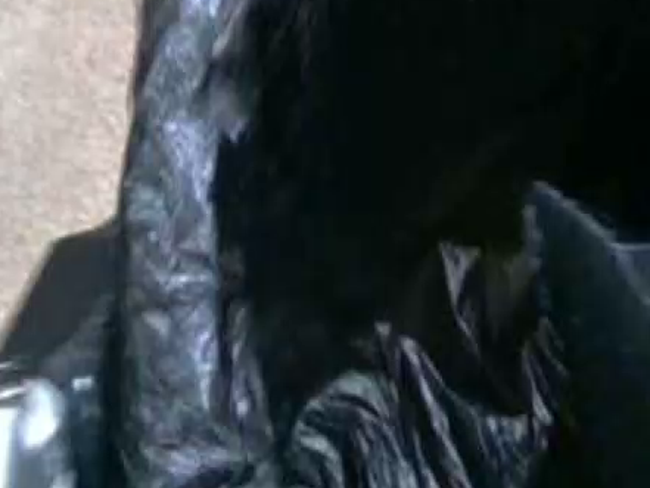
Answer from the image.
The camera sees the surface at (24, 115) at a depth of 37 cm.
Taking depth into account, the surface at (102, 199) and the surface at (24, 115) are 5 cm apart.
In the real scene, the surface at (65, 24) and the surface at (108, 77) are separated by 3 cm, point to point.
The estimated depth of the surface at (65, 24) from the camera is 39 cm.
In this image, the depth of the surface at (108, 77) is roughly 39 cm.
